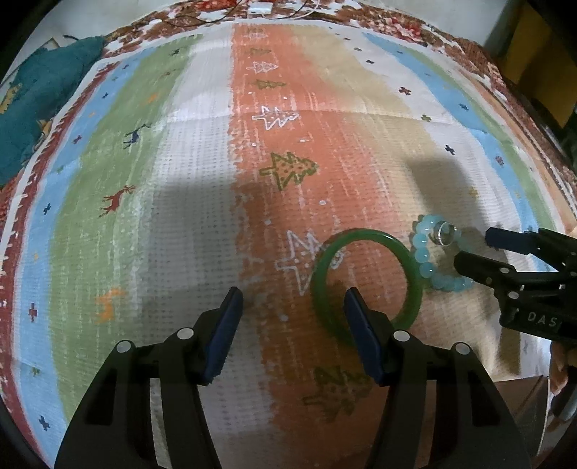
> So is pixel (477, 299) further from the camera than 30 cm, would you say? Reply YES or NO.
NO
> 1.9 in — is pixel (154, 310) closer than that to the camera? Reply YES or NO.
NO
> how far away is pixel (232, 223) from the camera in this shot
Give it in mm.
137 mm
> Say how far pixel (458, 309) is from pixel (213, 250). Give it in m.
0.178 m
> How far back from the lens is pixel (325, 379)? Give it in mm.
105 mm
